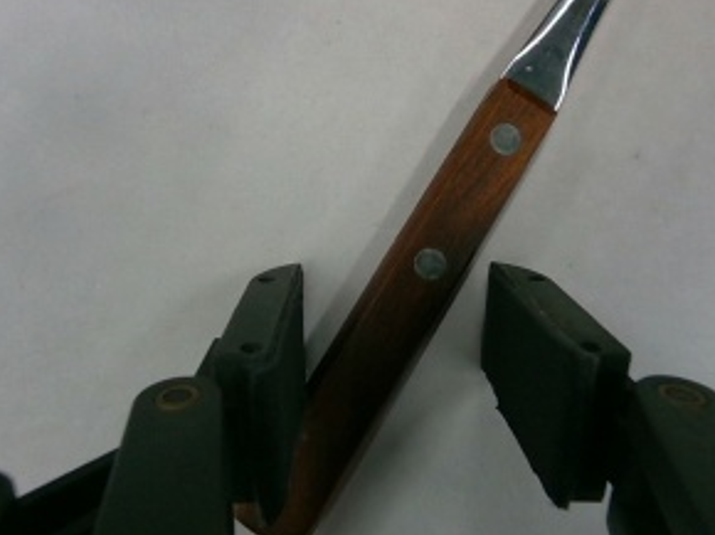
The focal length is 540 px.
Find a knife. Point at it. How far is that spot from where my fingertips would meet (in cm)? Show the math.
Where the fingertips would meet: at (398, 304), depth ≈ 11.4 cm
Knife: at (361, 373), depth ≈ 10.1 cm
Forward = object depth − fingertip depth = 10.1 − 11.4 = -1.3 cm
Right of the fingertips ≈ -0.8 cm
Down from the fingertips ≈ 1.2 cm
Distance = √(forward² + right² + down²) = √((-1.3)² + (-0.8)² + 1.2²) = 1.9 cm
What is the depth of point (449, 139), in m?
0.109
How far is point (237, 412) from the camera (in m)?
0.068
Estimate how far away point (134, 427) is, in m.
0.061
